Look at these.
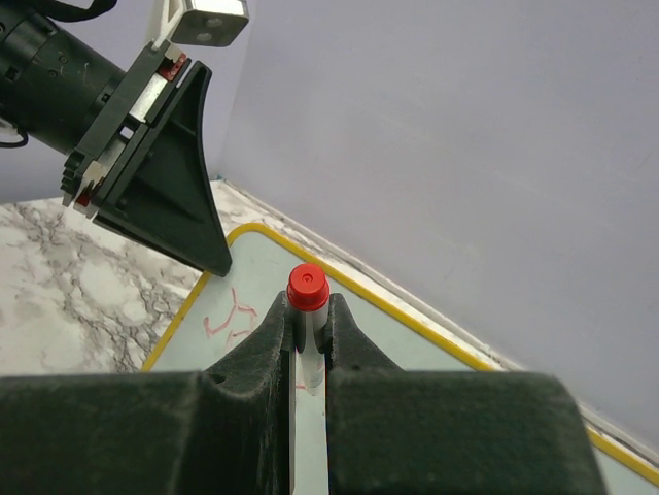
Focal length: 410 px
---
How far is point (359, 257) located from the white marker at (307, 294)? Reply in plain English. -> Around 635 mm.
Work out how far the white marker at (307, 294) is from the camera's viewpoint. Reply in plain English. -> Close to 96 mm.
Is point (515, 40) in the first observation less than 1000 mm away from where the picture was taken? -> Yes.
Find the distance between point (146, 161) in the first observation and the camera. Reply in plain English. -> I'd say 214 mm.
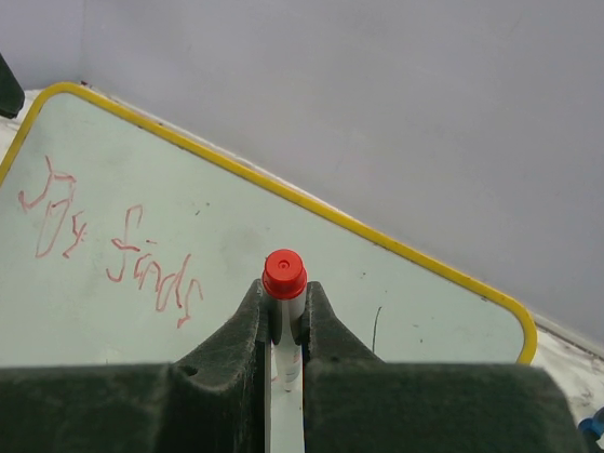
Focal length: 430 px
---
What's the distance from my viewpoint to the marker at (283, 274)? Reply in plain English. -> The camera is 99 mm from the marker at (283, 274).
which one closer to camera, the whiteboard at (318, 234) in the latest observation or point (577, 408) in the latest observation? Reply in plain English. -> The whiteboard at (318, 234) in the latest observation, I think.
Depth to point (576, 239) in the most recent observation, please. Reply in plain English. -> That's 561 mm.
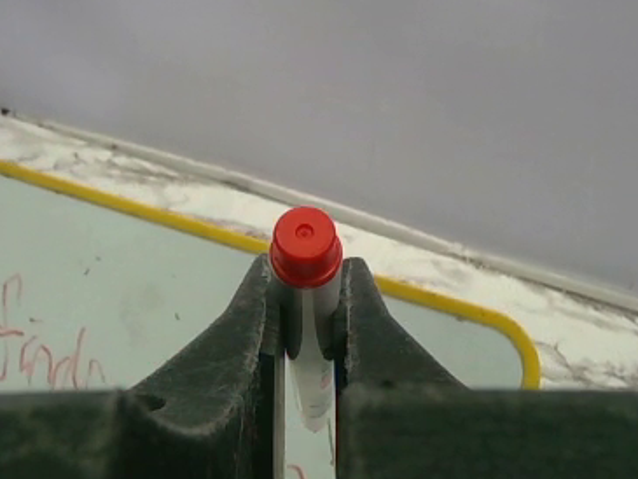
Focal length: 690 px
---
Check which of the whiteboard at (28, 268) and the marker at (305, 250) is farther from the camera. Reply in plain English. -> The more distant is the whiteboard.
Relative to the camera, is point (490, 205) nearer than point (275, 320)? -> No.
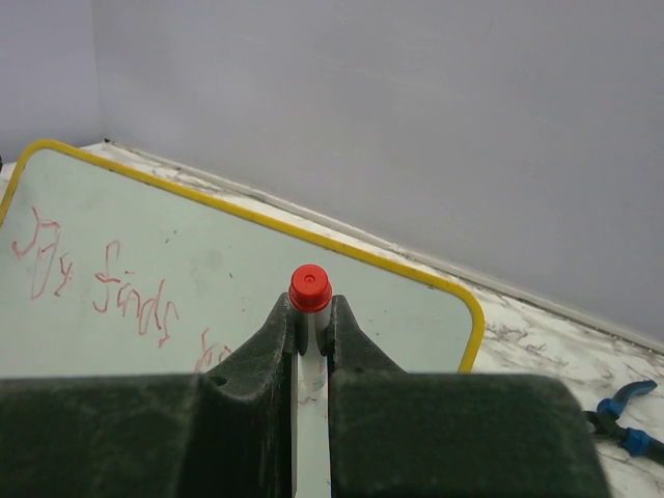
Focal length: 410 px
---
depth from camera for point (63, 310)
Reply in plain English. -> 242 mm or so.
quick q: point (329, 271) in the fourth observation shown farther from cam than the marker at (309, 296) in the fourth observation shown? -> Yes.
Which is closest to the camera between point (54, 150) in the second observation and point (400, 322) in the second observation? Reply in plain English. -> That's point (400, 322) in the second observation.
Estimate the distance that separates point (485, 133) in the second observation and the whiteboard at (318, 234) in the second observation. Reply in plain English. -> Around 438 mm.
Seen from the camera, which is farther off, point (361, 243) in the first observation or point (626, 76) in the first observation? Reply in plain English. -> Point (361, 243) in the first observation is further.
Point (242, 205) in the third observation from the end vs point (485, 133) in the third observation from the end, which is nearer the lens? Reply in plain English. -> Point (242, 205) in the third observation from the end is nearer the lens.
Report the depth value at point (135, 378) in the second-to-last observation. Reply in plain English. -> 272 mm or so.
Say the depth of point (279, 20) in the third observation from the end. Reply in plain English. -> Looks like 616 mm.
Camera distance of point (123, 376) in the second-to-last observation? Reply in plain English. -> About 274 mm from the camera.
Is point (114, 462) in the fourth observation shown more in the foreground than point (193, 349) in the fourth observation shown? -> Yes.
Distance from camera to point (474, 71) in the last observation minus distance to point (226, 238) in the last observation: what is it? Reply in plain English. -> Depth difference is 303 mm.
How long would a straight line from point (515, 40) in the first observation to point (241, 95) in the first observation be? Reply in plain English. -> Close to 492 mm.
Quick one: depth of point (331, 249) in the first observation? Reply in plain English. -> 732 mm, roughly.
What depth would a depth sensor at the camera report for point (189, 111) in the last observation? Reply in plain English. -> Depth: 714 mm.
